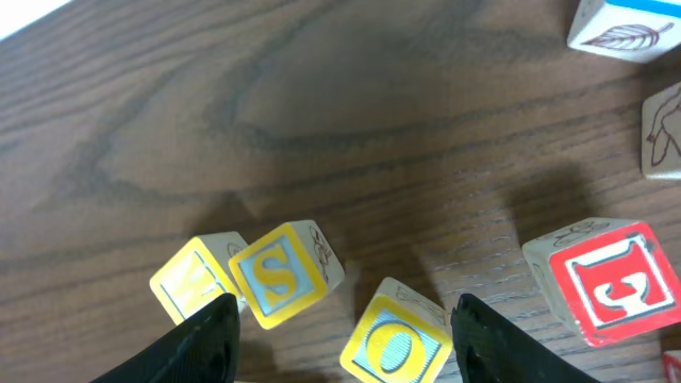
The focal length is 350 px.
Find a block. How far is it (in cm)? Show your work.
Pixel: (398, 347)
Edges: (359, 319), (442, 366)
Span in the image = √((442 - 359)² + (366 - 319)²) = 95 px
Real span ≈ 3.0 cm
Distance = focal length × real span / span in the image = 350 × 3.0 / 95 = 11.1 cm
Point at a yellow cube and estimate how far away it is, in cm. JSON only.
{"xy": [189, 281], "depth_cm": 13.4}
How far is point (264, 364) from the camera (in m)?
0.158
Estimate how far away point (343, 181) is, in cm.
15.4
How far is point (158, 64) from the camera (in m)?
0.181
